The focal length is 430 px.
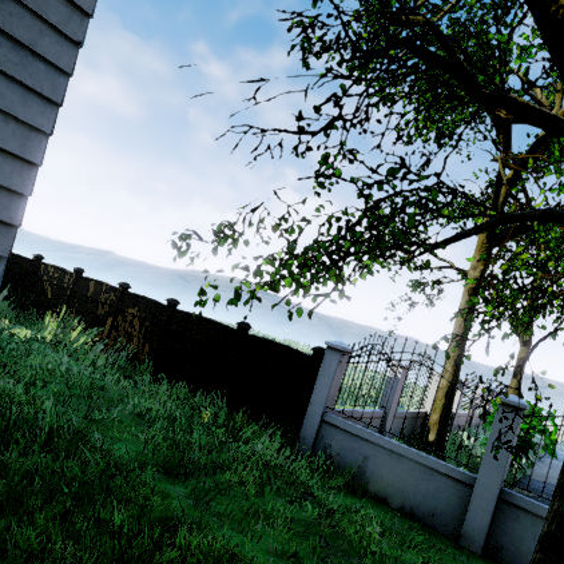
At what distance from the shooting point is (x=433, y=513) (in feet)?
20.7

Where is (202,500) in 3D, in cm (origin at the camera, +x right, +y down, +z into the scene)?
(-94, 268, 515)

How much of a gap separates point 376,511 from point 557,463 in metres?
18.2

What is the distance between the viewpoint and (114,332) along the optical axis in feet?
41.6

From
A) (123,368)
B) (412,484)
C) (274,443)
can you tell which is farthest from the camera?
(123,368)

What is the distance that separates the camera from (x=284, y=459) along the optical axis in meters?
7.21

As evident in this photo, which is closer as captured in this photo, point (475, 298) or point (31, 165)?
point (31, 165)

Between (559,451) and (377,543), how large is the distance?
2614cm

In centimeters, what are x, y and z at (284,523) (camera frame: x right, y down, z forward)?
(4, 278, 471)

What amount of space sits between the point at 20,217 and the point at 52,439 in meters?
3.22

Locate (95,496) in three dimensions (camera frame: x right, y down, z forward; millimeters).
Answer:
(-1873, 2218, 4474)

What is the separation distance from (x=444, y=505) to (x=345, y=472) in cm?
183

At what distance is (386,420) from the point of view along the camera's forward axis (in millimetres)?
10420

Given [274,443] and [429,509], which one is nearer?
[429,509]

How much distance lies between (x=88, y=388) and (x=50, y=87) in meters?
6.54

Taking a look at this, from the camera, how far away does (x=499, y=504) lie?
578cm

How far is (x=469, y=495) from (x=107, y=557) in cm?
508

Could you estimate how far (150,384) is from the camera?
10186mm

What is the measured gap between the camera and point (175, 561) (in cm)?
372

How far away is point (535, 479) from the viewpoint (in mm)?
13376

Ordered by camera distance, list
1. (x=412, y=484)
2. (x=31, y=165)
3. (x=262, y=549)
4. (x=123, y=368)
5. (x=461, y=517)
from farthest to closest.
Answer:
(x=123, y=368) > (x=412, y=484) > (x=461, y=517) > (x=262, y=549) > (x=31, y=165)

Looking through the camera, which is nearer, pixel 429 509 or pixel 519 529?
pixel 519 529

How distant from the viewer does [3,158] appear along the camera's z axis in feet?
11.5
